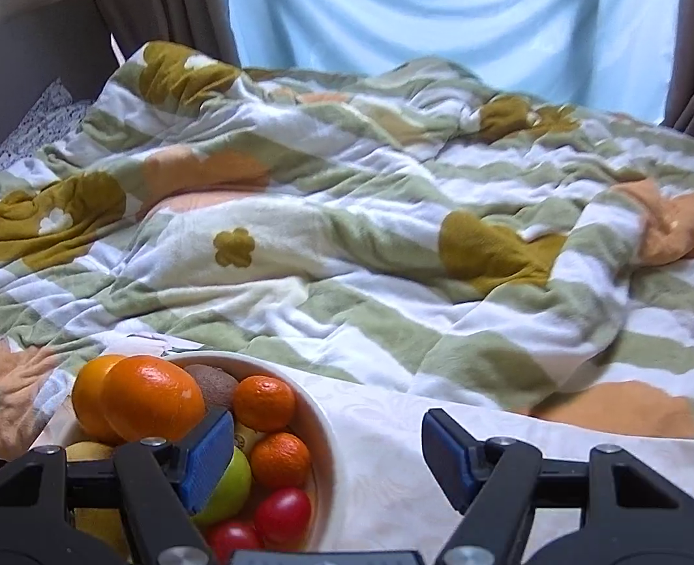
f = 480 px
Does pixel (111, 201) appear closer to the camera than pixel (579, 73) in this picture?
Yes

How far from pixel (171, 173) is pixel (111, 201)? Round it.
14 cm

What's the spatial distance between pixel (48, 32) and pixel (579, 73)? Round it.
153 cm

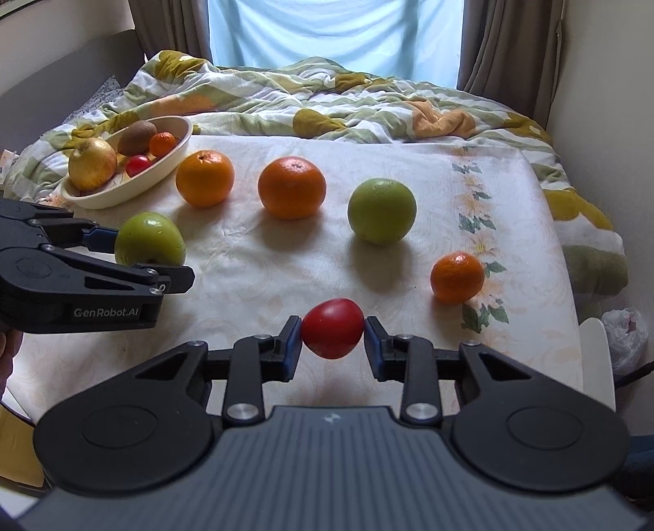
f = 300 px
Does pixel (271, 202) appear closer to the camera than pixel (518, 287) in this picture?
No

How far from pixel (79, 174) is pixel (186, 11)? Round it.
140 cm

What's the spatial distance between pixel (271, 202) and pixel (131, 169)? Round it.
20 cm

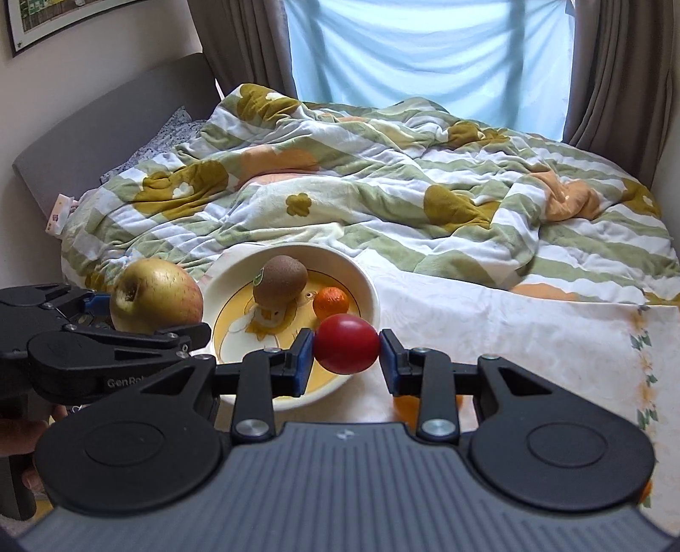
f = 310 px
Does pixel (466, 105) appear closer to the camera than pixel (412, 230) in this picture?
No

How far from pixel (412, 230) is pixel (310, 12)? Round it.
123 cm

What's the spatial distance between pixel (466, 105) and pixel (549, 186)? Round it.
74 cm

